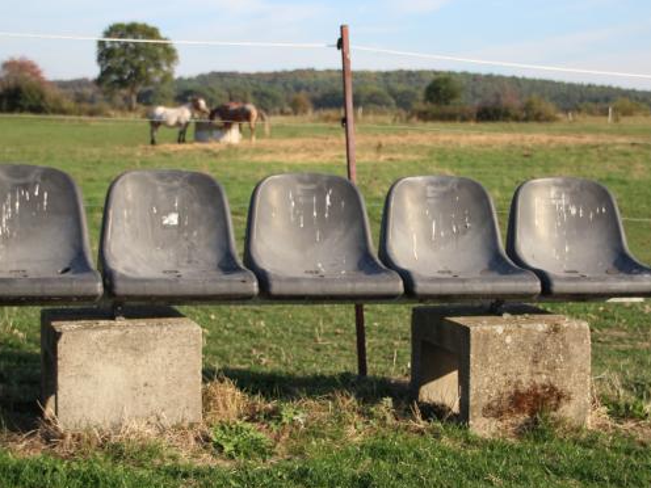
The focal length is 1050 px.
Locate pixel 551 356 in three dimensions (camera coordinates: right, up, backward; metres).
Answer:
(1.11, -0.55, -5.15)

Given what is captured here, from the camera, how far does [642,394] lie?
5846 millimetres

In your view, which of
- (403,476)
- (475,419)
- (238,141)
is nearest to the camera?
(403,476)

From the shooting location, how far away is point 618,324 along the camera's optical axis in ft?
29.2

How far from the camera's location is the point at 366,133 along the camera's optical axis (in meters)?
27.8

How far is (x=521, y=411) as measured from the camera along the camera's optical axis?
16.8 ft

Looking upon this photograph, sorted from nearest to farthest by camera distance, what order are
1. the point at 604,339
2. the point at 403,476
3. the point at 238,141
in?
the point at 403,476, the point at 604,339, the point at 238,141

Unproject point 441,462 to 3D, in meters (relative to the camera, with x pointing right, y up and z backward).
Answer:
(0.49, -0.93, -4.48)

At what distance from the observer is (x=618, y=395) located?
559 cm

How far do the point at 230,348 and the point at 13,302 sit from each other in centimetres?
289

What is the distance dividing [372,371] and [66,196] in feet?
7.39

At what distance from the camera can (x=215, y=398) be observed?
514 centimetres

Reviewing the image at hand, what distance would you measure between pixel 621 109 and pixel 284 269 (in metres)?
27.7

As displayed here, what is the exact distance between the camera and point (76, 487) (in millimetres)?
3931

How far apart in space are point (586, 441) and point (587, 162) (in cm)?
1732

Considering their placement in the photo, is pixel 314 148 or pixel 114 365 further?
pixel 314 148

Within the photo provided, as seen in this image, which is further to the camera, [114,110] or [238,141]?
[114,110]

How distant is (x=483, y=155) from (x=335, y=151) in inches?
124

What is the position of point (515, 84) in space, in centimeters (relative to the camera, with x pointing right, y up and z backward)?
(790, 664, -4373)

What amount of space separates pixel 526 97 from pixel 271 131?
955cm

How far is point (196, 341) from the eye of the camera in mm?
4814

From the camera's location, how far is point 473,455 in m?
4.60

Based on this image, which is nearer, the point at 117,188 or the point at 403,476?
the point at 403,476
